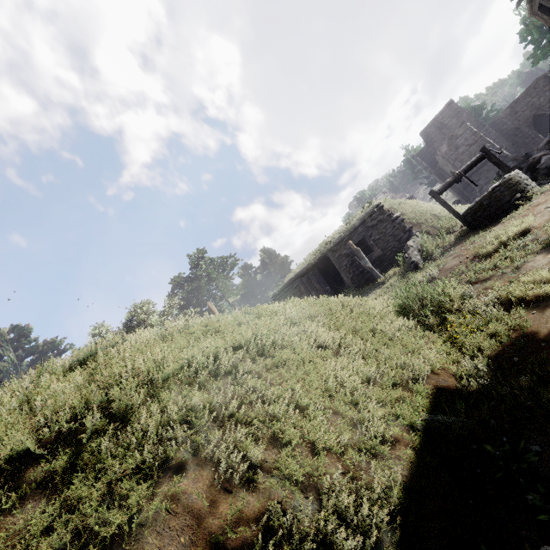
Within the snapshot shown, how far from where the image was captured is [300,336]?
13.7 ft

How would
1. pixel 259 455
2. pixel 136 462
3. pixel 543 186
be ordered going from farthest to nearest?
pixel 543 186 → pixel 259 455 → pixel 136 462

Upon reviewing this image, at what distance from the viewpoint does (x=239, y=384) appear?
3.12 m

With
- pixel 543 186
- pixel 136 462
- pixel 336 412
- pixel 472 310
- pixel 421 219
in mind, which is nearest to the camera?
pixel 136 462

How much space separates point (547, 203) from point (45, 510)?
400 inches

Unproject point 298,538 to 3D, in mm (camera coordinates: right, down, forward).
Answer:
(158, 1758, 1835)

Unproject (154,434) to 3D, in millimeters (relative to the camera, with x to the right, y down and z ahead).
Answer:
(-1025, 1353, 2334)

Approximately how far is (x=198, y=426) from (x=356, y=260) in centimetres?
1225

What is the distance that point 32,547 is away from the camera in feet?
5.73

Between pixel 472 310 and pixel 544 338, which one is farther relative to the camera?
pixel 472 310

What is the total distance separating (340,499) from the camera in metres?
2.08

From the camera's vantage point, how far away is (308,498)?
86.2 inches

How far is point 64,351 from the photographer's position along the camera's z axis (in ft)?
102

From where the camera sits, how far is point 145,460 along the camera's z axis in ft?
7.08

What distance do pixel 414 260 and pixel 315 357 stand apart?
6.97 meters

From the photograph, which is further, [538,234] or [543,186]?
[543,186]

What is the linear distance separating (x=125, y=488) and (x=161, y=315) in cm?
1594

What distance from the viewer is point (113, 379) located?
8.88 ft

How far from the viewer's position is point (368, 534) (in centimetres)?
203

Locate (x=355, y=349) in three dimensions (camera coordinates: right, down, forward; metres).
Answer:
(1.23, 1.14, 4.21)

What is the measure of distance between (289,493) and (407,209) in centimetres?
1380

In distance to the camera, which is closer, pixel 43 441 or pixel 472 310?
pixel 43 441

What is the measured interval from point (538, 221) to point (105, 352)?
342 inches
